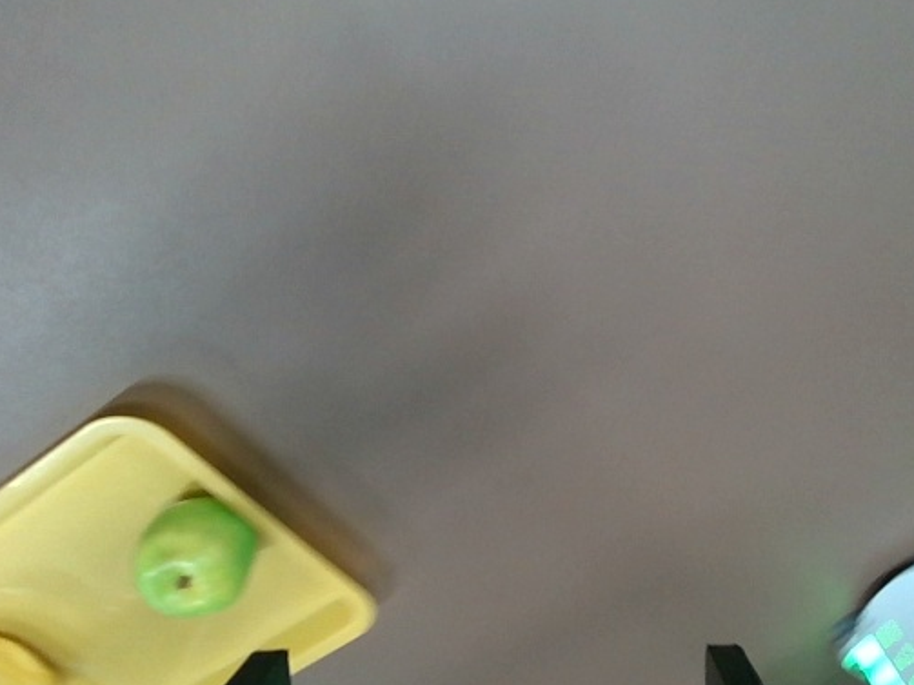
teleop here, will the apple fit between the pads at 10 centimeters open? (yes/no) yes
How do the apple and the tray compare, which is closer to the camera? The closer one is the apple.
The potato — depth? Around 54.6 centimeters.
